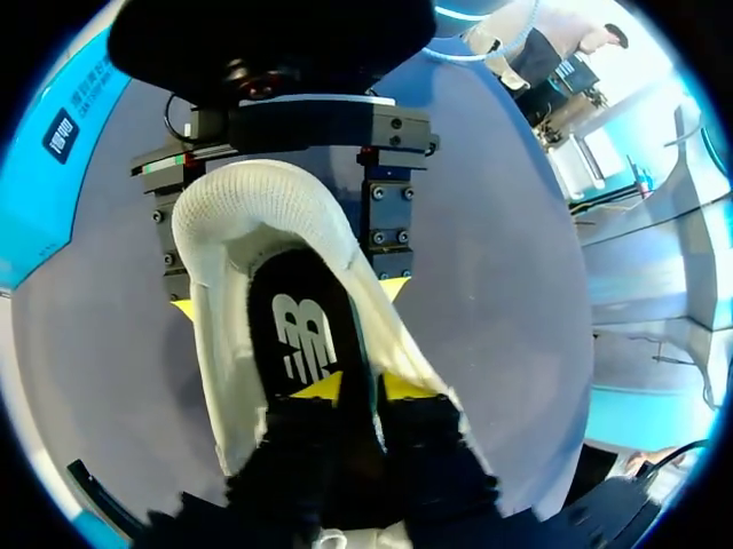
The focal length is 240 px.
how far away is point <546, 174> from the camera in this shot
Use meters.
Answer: 0.26 m or so.
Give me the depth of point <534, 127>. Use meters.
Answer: Somewhere near 1.52 m.
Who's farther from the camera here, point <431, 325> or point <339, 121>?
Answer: Point <431, 325>.
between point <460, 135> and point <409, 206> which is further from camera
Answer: Point <460, 135> is the farther one.
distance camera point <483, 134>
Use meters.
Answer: 0.23 m, roughly.
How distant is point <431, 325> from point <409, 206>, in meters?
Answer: I'd say 0.10 m.
